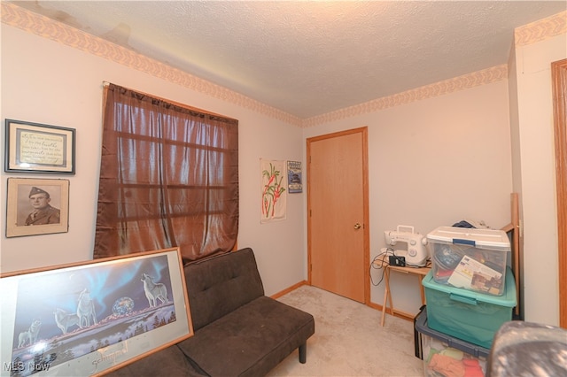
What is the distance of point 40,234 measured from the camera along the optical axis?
54.6 inches

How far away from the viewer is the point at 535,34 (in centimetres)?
147

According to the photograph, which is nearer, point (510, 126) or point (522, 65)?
point (522, 65)

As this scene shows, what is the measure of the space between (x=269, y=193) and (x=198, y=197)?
3.28ft

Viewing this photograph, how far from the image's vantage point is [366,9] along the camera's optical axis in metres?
1.36

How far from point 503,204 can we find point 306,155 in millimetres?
2247

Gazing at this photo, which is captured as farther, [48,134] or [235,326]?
[235,326]

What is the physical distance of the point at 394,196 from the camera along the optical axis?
264 centimetres

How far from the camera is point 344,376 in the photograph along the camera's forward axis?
5.70 feet

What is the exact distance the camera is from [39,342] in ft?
3.96

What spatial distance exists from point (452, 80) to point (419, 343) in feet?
8.05

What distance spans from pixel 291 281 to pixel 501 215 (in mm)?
2444

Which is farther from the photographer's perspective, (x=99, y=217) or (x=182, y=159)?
(x=182, y=159)

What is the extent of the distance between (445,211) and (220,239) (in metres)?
2.29

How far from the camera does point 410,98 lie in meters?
2.51

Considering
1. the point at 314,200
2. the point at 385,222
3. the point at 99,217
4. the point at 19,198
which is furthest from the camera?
the point at 314,200

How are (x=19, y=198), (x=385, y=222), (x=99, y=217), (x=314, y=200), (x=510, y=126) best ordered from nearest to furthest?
(x=19, y=198) < (x=99, y=217) < (x=510, y=126) < (x=385, y=222) < (x=314, y=200)

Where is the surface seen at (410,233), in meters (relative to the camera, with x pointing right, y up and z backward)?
(1.33, -0.47, -2.38)

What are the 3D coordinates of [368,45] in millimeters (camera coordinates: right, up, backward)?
(642, 1074, -1707)

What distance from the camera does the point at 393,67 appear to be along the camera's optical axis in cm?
203

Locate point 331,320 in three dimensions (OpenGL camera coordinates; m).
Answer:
(0.53, -1.45, -2.49)

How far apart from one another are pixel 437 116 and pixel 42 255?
11.2 feet

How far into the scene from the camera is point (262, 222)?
281cm
